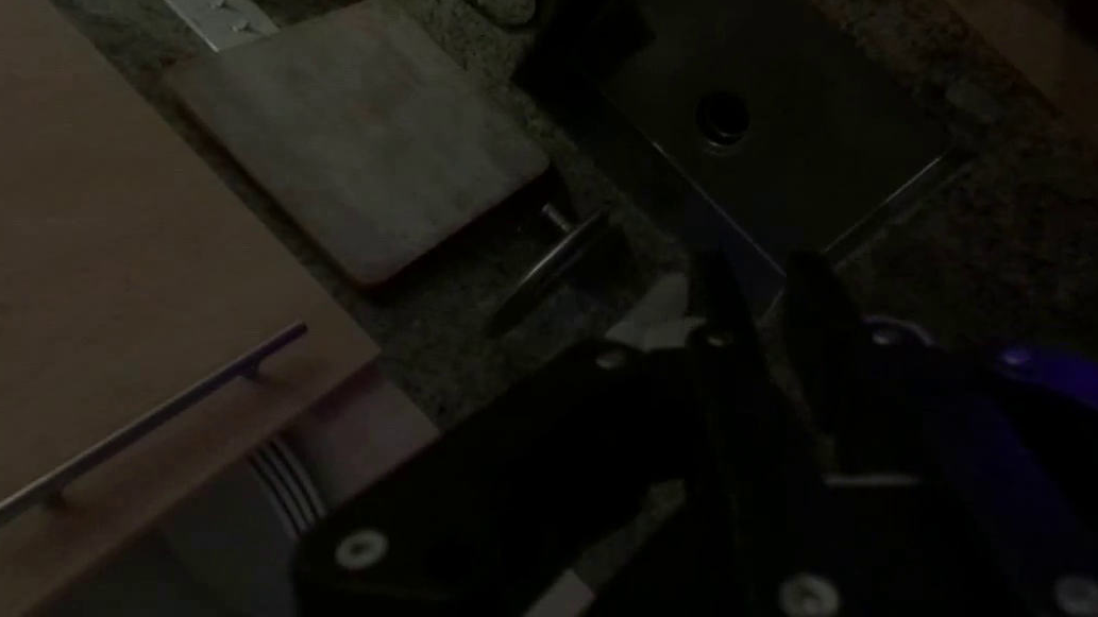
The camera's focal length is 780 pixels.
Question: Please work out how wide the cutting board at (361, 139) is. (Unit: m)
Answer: 0.395

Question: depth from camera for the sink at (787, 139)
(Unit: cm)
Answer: 114.8

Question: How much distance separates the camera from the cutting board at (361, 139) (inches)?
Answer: 42.2

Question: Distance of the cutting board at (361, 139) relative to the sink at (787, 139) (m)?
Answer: 0.605

